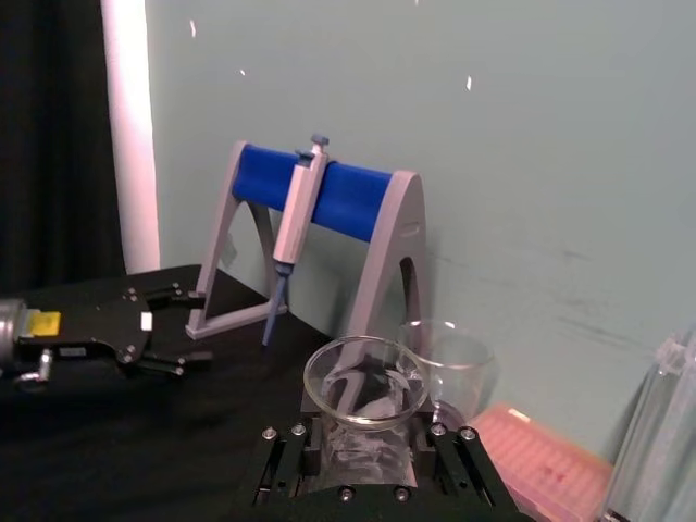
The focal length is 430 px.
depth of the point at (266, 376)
53.6 centimeters.
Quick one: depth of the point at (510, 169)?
40.9 centimeters.
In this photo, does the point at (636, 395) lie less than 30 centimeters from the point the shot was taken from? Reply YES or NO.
NO.
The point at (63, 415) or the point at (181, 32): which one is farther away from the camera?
The point at (181, 32).
